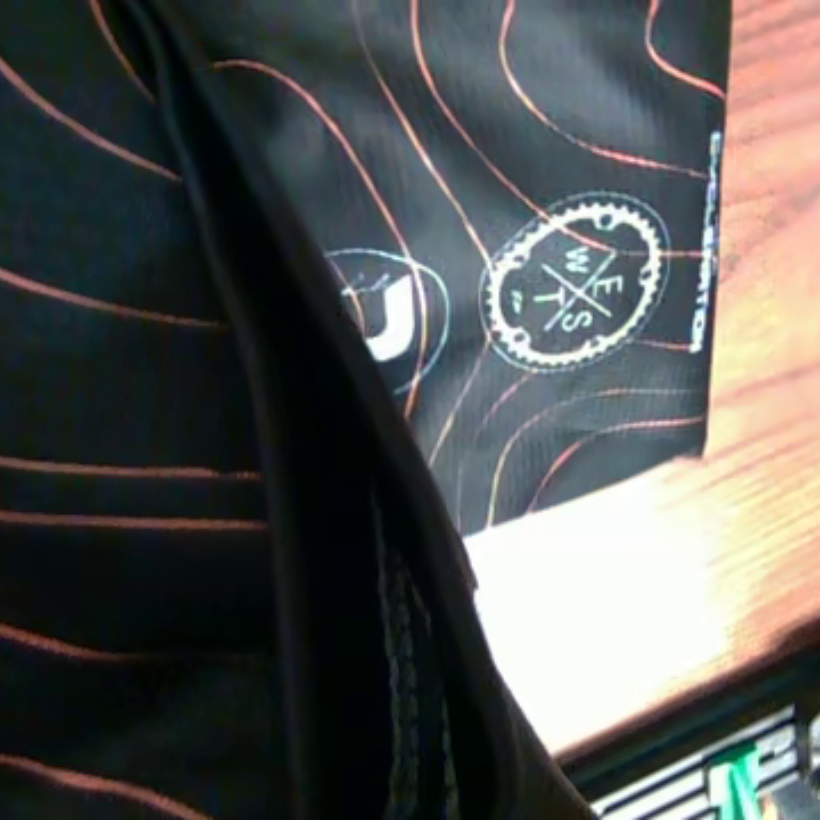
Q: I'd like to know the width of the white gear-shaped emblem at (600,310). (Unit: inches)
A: About 1.8 inches.
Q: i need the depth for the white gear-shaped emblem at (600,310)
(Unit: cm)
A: About 17.6 centimeters.
